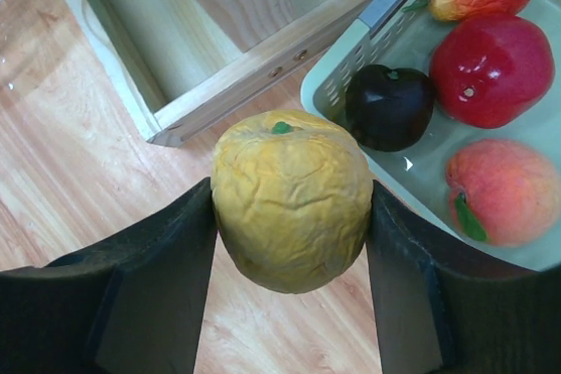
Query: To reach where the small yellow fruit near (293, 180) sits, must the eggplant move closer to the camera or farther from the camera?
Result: closer
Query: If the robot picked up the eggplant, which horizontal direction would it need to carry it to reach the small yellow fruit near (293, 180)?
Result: left
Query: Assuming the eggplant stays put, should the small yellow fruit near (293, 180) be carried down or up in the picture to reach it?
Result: up
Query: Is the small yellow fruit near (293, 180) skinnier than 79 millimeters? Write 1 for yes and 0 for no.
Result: 1
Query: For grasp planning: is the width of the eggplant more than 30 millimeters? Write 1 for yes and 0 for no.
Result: 1
